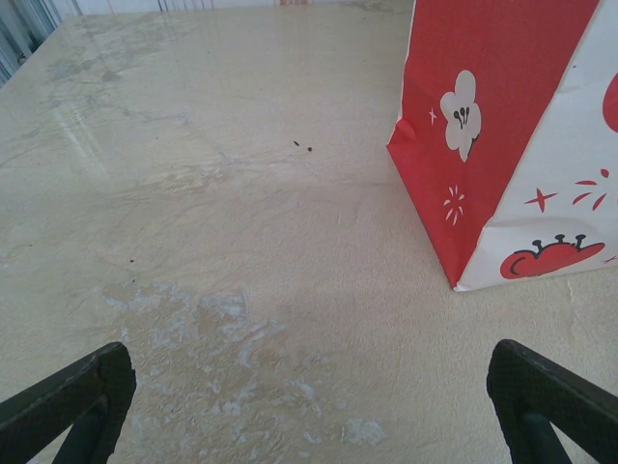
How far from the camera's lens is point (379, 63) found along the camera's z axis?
310mm

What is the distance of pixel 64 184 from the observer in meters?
0.24

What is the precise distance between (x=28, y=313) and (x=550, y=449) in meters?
0.21

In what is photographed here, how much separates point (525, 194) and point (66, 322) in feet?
0.66

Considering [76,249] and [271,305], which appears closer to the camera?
[271,305]

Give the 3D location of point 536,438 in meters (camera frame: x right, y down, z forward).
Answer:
(0.046, 0.041, 0.073)

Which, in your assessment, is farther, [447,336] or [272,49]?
[272,49]

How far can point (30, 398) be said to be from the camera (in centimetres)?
6.7

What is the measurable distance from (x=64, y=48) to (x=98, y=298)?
30.0 centimetres

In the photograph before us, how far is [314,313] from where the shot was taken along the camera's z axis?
0.568 feet

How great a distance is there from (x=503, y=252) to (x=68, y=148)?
27.7 cm

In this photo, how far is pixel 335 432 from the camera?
0.14 meters

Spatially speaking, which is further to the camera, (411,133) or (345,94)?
(345,94)

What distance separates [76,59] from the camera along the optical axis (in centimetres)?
34.3

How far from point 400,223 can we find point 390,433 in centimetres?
10.3

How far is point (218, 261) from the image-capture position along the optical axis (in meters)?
0.19

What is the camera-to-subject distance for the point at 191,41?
0.35 metres

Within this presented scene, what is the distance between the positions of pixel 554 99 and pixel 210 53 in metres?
0.31

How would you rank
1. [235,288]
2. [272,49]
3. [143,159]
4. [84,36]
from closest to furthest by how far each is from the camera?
[235,288] → [143,159] → [272,49] → [84,36]

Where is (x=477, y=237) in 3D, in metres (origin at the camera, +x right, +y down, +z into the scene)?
(0.068, 0.003, 0.149)

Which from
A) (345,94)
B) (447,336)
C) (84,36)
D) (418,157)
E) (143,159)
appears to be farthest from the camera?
(84,36)

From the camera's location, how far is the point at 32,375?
16.1cm

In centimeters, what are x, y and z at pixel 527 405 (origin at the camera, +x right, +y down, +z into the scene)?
(4.5, 3.5, 7.5)
